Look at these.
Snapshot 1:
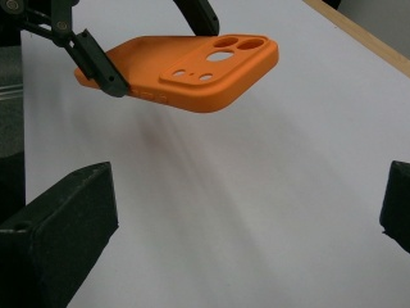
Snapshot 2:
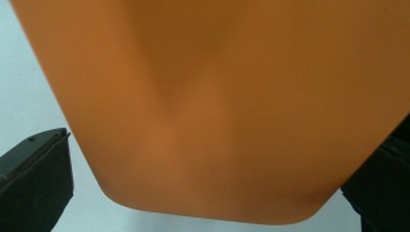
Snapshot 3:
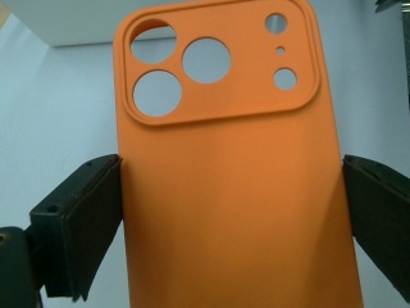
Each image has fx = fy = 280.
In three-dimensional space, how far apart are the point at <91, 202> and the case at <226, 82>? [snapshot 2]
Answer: 13.1 cm.
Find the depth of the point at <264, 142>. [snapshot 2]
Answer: 6.6 cm.
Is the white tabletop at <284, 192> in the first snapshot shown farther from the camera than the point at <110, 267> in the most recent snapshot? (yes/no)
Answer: Yes.
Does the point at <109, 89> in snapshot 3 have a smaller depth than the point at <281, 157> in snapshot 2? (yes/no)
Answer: No.
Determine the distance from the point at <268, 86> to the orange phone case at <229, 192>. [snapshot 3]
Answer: 3.5 cm.
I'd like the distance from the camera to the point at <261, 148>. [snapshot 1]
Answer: 28.3 cm.
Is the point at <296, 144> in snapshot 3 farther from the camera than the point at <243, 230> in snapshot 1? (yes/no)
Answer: No.
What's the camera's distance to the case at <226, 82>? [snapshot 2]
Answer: 5.3 cm.
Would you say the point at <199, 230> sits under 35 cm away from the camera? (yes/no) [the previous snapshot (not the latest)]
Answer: Yes.
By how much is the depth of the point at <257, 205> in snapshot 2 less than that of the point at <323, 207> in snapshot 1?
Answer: 15.1 cm.
